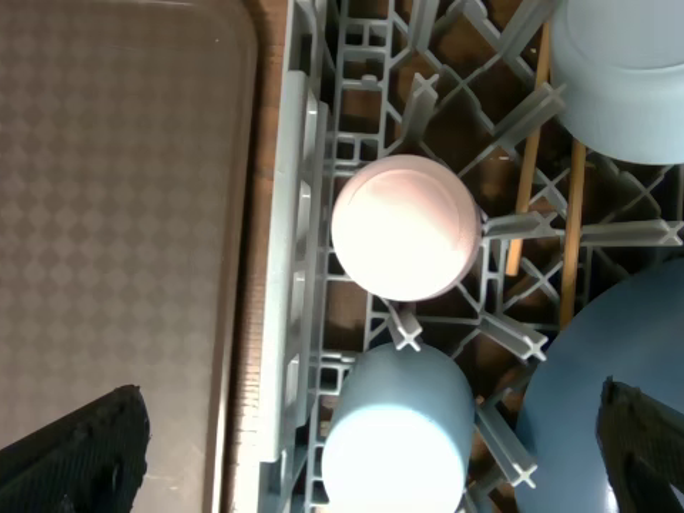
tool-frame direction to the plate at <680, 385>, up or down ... Down
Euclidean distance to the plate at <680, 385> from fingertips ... 155 millimetres
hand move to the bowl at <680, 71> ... Right: 121 millimetres, up: 62 millimetres and forward: 117 millimetres
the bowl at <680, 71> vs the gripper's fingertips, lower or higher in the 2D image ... Higher
